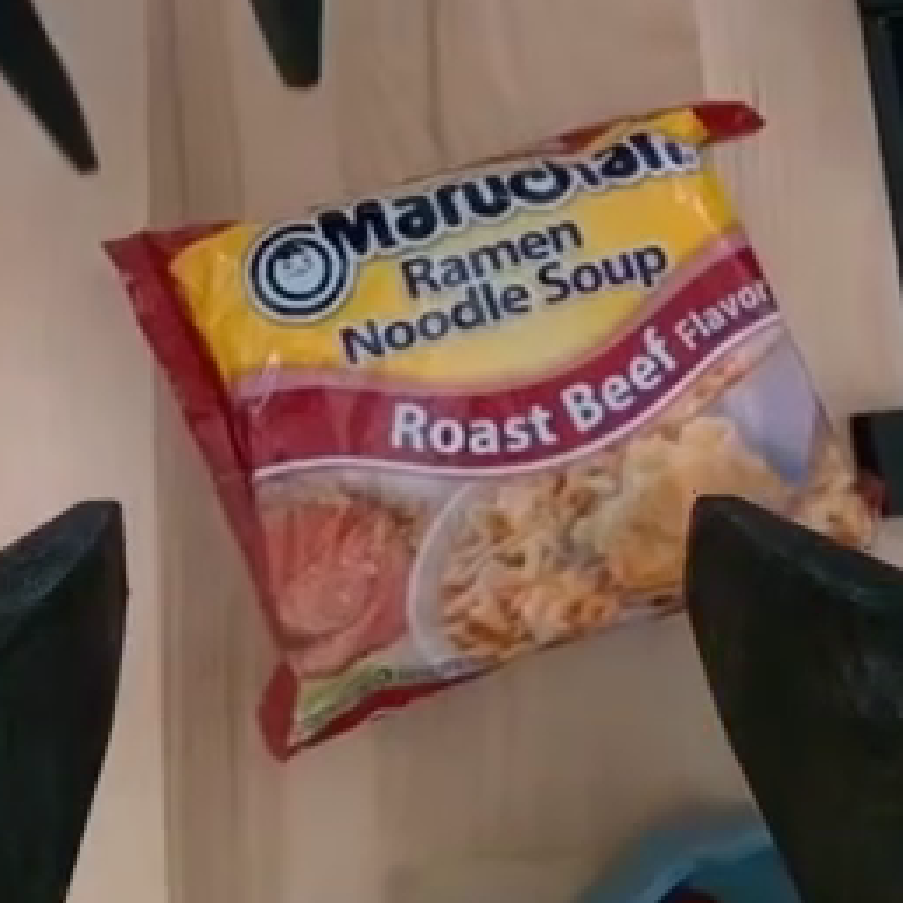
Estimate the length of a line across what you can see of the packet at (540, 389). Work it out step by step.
Physical span ≈ 12.4 cm
Opposite edges: (219, 493), (782, 312)
Span in pixels = √((782 − 219)² + (493 − 312)²) = 591 px
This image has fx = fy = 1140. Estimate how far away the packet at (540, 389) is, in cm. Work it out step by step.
Depth = focal length × physical span ÷ span in pixels = 1140 × 12.4 ÷ 591 = 23.9 cm
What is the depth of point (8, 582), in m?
0.082
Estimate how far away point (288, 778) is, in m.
0.251
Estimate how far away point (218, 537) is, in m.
0.259
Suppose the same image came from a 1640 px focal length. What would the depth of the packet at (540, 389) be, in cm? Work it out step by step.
Depth = focal length × physical span ÷ span in pixels = 1640 × 12.4 ÷ 591 = 34.4 cm
